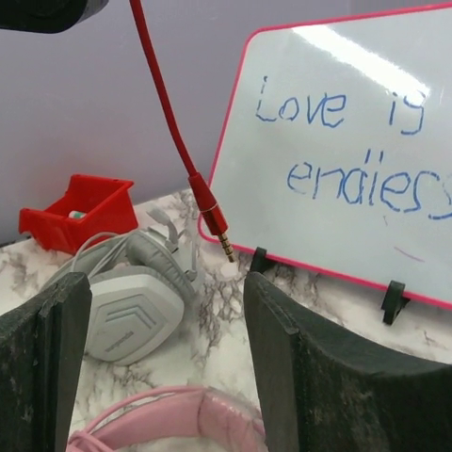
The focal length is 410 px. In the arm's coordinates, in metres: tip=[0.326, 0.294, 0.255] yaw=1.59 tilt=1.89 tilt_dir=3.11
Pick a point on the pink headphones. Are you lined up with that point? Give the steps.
Pink headphones: pixel (192, 411)
Going straight down, the gripper lands: below the image
Gap right in the image ≈ -0.022 m
Gap up in the image ≈ 0.086 m
Image right, in the arm's axes = (cos(yaw), sin(yaw)) = (cos(1.59), sin(1.59)) = (-0.019, 1.000)
Image up, in the arm's axes = (-sin(yaw), cos(yaw)) = (-1.000, -0.019)
Move = gap right × image right + gap up × image up = -0.022 × (-0.019, 1.000) + 0.086 × (-1.000, -0.019) = (-0.086, -0.024) m
Goal = tip + move = (0.326, 0.294) + (-0.086, -0.024) = (0.240, 0.270) m
Length of the move = √((-0.086)² + (-0.024)²) = 0.089 m
Lined up (within 0.02 m)? 0.089 ≥ 0.02, so no
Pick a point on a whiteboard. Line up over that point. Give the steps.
Whiteboard: pixel (395, 174)
Going straight down, the gripper lands: below the image
Gap right in the image ≈ 0.207 m
Gap up in the image ≈ 0.269 m
Image right, in the arm's axes = (cos(yaw), sin(yaw)) = (cos(1.59), sin(1.59)) = (-0.019, 1.000)
Image up, in the arm's axes = (-sin(yaw), cos(yaw)) = (-1.000, -0.019)
Move = gap right × image right + gap up × image up = 0.207 × (-0.019, 1.000) + 0.269 × (-1.000, -0.019) = (-0.273, 0.202) m
Goal = tip + move = (0.326, 0.294) + (-0.273, 0.202) = (0.053, 0.496) m
Length of the move = √((-0.273)² + 0.202²) = 0.340 m
Lined up already (within 0.02 m)? 0.340 ≥ 0.02, so no
